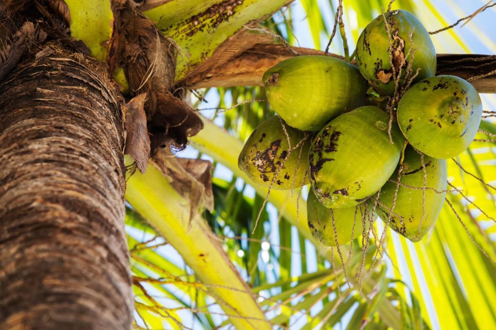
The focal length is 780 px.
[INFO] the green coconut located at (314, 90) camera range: 1.62 metres
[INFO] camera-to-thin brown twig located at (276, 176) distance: 1.71 metres
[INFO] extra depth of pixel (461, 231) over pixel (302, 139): 0.53 metres
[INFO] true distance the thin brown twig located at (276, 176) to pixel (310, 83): 0.23 metres
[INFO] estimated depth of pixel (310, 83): 1.62 metres
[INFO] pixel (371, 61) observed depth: 1.63 metres
